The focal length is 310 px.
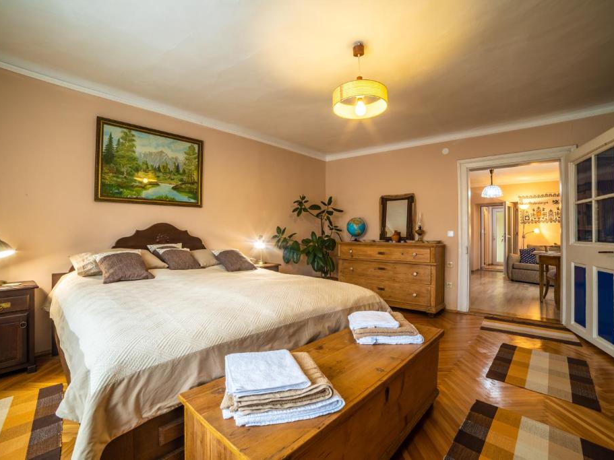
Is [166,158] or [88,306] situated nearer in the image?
[88,306]

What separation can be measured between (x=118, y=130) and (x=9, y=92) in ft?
2.63

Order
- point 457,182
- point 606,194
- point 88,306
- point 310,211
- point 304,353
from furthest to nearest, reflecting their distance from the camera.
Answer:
point 310,211 > point 457,182 > point 606,194 > point 88,306 > point 304,353

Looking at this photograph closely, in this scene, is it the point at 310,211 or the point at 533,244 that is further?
the point at 533,244

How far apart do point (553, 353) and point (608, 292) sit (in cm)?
72

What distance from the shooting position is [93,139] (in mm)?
2953

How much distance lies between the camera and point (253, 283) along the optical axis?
2.32 m

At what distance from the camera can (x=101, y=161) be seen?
2.99 meters

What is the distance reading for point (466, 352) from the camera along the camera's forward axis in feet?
9.32

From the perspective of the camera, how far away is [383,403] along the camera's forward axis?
1.39 m

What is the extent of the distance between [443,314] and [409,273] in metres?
0.71

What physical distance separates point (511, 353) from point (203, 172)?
12.3 feet

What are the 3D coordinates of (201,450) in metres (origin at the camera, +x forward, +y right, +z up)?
(1.06, -0.36, -0.76)

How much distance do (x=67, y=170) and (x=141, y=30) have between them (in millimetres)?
1524

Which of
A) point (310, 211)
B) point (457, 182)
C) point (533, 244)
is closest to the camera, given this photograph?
point (457, 182)

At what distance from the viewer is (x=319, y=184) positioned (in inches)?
218

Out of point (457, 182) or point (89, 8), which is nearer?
point (89, 8)

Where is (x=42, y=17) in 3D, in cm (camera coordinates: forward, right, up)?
(201, -173, 139)

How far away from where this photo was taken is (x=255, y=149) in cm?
441

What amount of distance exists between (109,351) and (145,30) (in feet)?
6.82

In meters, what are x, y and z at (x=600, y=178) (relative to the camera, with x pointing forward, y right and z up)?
(2.98, 2.80, 0.50)

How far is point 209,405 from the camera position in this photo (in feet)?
3.59

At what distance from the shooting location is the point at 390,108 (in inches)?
135
